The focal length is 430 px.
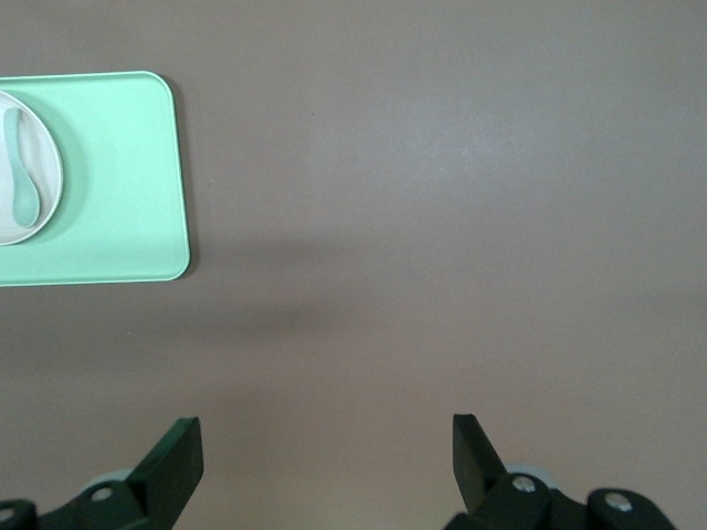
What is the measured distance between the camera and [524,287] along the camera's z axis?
0.567 m

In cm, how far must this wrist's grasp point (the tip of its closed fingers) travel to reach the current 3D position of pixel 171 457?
5.9

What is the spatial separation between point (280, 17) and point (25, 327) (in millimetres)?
547

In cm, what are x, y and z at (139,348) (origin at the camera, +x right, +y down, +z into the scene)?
(-30.5, 11.5, 59.9)

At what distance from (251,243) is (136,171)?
6.88 inches

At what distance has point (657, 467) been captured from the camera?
60.6 cm

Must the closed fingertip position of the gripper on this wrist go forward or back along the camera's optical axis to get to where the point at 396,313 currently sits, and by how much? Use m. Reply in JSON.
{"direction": "forward", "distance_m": 0.414}

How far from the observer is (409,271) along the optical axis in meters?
0.568

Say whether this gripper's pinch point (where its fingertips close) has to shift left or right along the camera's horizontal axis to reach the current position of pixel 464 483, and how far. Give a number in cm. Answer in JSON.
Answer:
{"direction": "right", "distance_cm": 4.5}

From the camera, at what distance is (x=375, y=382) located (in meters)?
0.597

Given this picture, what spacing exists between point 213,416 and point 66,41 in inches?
20.81

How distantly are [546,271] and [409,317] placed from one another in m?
0.190

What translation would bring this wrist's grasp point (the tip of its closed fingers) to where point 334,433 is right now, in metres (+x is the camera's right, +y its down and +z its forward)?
(-0.021, 0.180, 0.449)

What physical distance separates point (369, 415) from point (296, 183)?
337 millimetres

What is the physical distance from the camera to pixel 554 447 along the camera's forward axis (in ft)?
1.987

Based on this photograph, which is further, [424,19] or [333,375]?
[333,375]

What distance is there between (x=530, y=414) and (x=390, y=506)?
0.809 feet

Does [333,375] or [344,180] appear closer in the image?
[344,180]

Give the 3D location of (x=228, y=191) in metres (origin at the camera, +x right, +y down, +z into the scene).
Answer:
(-0.167, -0.098, 0.556)

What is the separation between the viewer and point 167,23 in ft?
1.712

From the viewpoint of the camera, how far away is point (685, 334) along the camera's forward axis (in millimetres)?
570

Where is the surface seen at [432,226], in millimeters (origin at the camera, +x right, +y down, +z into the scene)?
(99, -52, 556)

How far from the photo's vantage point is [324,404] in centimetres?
60.5

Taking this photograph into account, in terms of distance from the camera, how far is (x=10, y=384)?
0.614 metres
